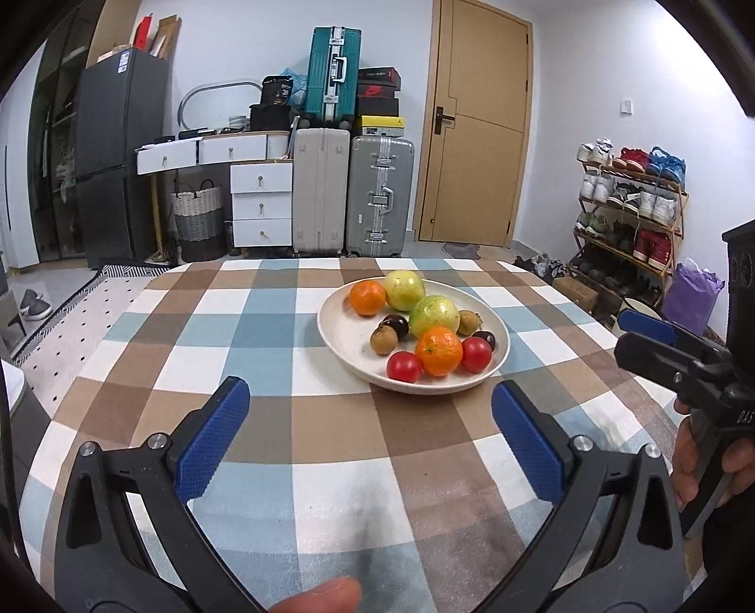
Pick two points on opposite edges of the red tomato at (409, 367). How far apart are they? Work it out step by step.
True size ≈ 2.9 cm
Edges: (387, 362), (422, 370)
Size in the image = √((422 - 387)² + (370 - 362)²) = 36 px
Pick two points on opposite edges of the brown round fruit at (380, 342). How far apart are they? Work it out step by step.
True size ≈ 2.6 cm
Edges: (373, 350), (394, 330)
Size in the image = √((394 - 373)² + (350 - 330)²) = 29 px
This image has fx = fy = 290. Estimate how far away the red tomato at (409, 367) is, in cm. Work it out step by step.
Distance = focal length × true size / size in the image = 290 × 2.9 / 36 = 23.4 cm
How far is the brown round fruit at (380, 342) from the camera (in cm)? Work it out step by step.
Distance = focal length × true size / size in the image = 290 × 2.6 / 29 = 26.0 cm
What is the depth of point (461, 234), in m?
2.239
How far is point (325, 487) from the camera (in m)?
0.151
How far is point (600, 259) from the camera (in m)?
1.286
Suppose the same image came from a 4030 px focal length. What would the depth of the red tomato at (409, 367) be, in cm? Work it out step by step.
Distance = focal length × true size / size in the image = 4030 × 2.9 / 36 = 324.6 cm
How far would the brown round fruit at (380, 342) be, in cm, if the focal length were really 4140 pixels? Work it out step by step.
Distance = focal length × true size / size in the image = 4140 × 2.6 / 29 = 371.2 cm
